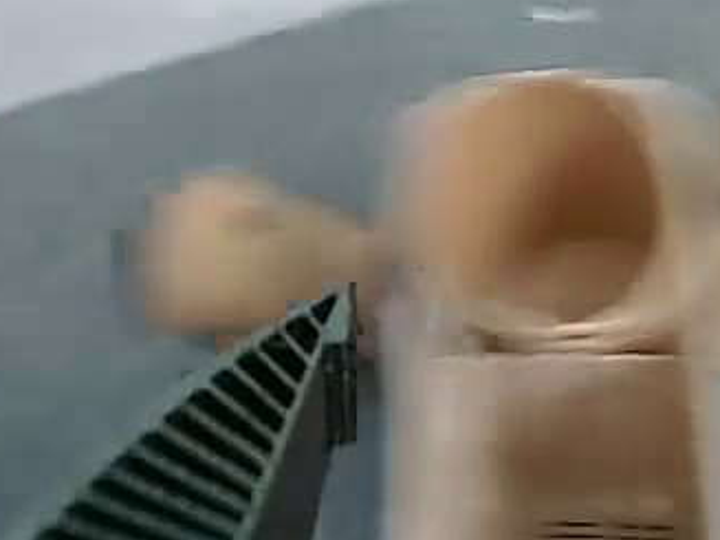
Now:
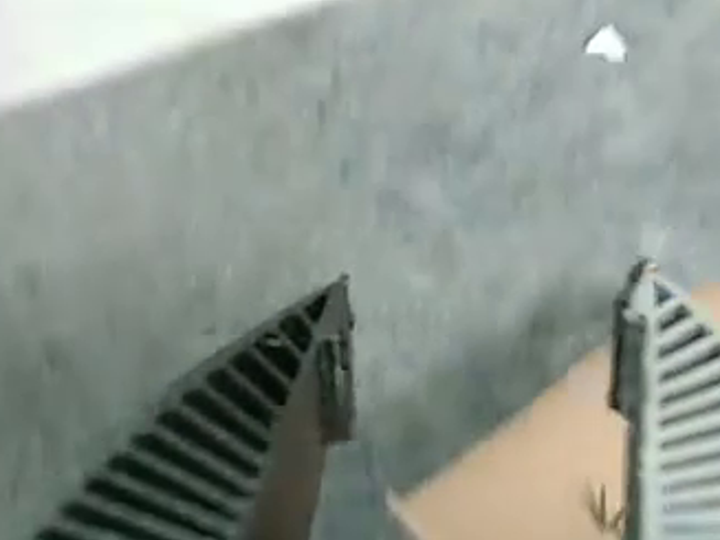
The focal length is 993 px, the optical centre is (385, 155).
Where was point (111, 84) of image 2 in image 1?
[275, 38]
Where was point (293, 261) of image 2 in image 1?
[390, 130]
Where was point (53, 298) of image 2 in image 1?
[241, 151]
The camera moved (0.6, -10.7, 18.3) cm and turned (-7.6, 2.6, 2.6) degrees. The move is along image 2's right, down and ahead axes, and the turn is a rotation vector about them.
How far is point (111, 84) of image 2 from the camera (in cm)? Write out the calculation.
Same point in image 1: (275, 38)
Lens distortion: small
With the camera's turn undone = (275, 38) rotated by (7.6, -2.6, -2.6) degrees = (217, -93)
Disparity in y = -93 − 84 = -177 px
Pixels from centre = -93 − 155 = -248 px
Depth = (focal length × move down − pixels from centre × move ahead) ÷ disparity = (993 × (-10.7) − (-248) × 18.3) ÷ (-177) = (-10625.1 − (-4538.4)) ÷ (-177) = -6086.7 ÷ (-177) = 34.4 cm
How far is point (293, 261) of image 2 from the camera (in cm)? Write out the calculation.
Same point in image 1: (390, 130)
Lens distortion: small
With the camera's turn undone = (390, 130) rotated by (7.6, -2.6, -2.6) degrees = (340, -2)
Disparity in y = -2 − 261 = -263 px
Pixels from centre = -2 − 155 = -157 px
Depth = (focal length × move down − pixels from centre × move ahead) ÷ disparity = (993 × (-10.7) − (-157) × 18.3) ÷ (-263) = (-10625.1 − (-2873.1)) ÷ (-263) = -7752 ÷ (-263) = 29.5 cm
